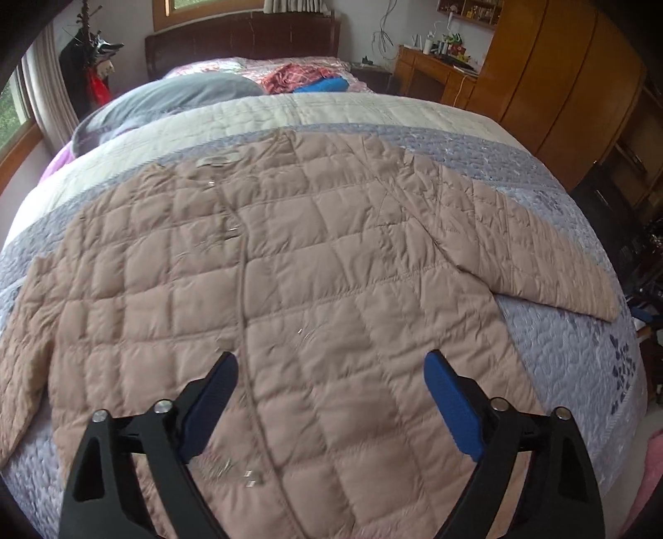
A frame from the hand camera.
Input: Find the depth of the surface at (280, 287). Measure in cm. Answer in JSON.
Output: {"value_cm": 19.5}
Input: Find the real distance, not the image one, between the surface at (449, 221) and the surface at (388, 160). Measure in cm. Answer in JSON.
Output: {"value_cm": 11.6}
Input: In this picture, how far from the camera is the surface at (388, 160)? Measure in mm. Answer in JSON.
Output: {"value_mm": 294}
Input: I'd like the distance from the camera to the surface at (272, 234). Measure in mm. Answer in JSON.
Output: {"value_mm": 219}
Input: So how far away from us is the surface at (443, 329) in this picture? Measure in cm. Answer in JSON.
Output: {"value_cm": 18.8}
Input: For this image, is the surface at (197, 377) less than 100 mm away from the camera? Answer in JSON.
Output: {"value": false}
